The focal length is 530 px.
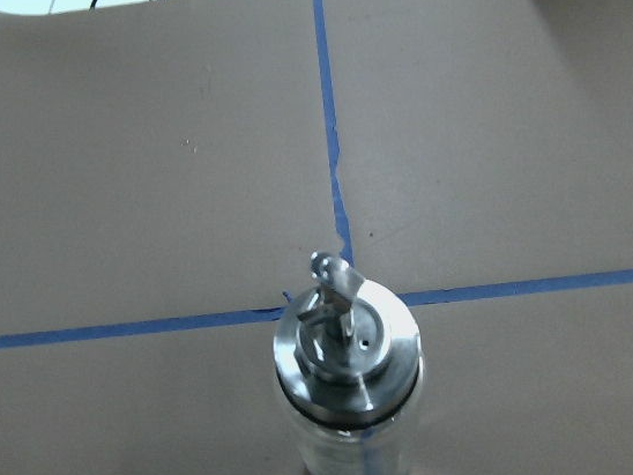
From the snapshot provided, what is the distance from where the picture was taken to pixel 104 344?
14.66 inches

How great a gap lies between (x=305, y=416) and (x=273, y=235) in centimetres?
23.6

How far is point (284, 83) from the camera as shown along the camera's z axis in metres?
0.508

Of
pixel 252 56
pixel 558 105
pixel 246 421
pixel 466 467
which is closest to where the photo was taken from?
pixel 466 467

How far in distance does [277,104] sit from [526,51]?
239 mm

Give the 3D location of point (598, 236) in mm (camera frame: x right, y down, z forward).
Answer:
(206, -1, 391)

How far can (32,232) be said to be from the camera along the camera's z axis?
432 millimetres

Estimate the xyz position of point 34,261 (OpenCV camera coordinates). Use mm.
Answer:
(-221, 19, 416)

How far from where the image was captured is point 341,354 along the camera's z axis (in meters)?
0.180

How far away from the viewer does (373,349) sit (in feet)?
0.595

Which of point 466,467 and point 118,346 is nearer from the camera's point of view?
point 466,467

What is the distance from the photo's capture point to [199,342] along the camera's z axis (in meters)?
0.368

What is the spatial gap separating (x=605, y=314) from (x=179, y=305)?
29.3 centimetres

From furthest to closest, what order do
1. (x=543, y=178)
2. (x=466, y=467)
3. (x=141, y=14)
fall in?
1. (x=141, y=14)
2. (x=543, y=178)
3. (x=466, y=467)

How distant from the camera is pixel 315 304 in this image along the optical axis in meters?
0.171

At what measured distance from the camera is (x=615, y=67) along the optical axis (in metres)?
0.487

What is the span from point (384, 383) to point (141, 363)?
0.760ft

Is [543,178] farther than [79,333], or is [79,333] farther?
[543,178]

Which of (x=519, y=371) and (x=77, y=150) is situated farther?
(x=77, y=150)

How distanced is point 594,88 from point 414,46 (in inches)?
6.56

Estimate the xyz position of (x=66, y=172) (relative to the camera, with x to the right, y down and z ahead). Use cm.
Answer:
(-21.9, -5.7, 46.6)

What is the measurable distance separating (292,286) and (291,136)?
0.148 m

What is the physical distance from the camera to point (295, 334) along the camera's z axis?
0.190 meters
